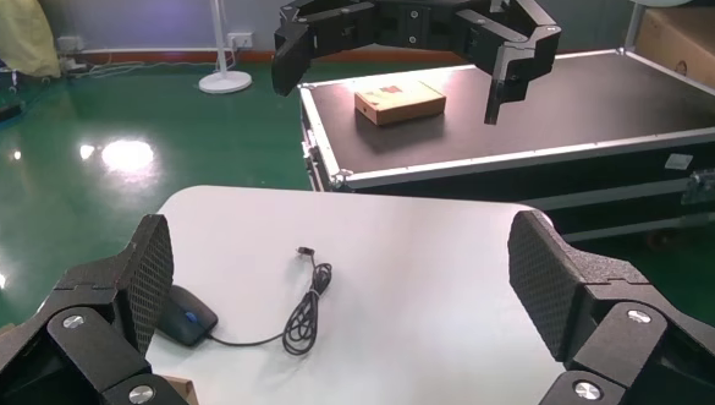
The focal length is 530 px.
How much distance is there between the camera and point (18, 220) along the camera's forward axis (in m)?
2.156

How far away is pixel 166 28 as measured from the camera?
363.4 cm

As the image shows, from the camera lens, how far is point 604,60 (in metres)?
2.326

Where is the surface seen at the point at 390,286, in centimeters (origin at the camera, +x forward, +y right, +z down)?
(67.2, 4.0, 10.5)

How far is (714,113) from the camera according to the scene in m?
1.900

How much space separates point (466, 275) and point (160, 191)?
2044 millimetres

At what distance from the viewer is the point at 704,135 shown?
1.686 m

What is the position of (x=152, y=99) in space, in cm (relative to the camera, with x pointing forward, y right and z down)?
(326.8, -130.7, -65.4)

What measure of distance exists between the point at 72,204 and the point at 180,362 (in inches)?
80.66

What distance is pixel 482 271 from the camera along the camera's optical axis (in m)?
0.703

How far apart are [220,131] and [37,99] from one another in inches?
50.25

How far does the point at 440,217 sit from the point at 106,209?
6.326ft

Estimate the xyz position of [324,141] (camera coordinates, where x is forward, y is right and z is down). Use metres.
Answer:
(1.581, -0.101, -0.182)

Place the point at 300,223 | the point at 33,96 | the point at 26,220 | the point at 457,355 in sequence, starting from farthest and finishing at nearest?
1. the point at 33,96
2. the point at 26,220
3. the point at 300,223
4. the point at 457,355

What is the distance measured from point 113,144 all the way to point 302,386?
8.541 ft

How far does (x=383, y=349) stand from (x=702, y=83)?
2092 millimetres

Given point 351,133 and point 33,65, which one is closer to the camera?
point 351,133

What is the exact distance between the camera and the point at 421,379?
558 mm

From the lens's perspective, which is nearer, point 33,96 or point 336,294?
point 336,294

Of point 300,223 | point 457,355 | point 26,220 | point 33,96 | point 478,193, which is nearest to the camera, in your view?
point 457,355

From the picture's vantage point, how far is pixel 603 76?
215.1cm

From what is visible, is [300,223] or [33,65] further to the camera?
[33,65]

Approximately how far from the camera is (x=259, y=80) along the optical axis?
3.687 metres
